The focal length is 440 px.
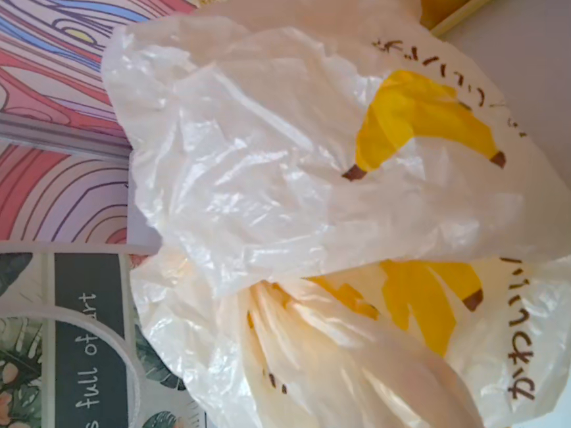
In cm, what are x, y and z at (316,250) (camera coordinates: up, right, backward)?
(-0.9, 0.9, -12.2)

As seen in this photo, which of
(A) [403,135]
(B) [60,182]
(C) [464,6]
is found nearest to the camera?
(A) [403,135]

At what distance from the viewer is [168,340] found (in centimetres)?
15.5

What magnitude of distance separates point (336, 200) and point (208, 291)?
0.174 feet

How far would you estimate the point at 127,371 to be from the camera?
466 mm

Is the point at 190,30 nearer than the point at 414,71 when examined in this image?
No

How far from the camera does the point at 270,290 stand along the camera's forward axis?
0.423 feet

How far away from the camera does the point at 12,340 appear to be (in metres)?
0.438

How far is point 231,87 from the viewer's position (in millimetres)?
137

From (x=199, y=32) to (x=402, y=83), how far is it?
0.072 m

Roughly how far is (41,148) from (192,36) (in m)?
0.795

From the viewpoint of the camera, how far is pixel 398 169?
120 mm

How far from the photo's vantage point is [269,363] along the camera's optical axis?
0.122 metres

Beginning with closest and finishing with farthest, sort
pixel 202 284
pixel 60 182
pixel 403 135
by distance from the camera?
pixel 403 135, pixel 202 284, pixel 60 182

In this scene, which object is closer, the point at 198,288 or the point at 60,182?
the point at 198,288

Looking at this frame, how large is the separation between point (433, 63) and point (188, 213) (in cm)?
9.1

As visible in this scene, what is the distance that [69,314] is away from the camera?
1.518ft

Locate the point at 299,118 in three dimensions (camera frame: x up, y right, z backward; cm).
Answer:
(2.6, 0.5, -12.9)

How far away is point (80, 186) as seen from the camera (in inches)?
34.15

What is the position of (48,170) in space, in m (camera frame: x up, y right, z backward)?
(0.071, -0.404, -0.847)

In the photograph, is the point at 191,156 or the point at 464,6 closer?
the point at 191,156

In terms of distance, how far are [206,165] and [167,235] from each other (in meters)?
0.025

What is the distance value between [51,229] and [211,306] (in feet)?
2.539
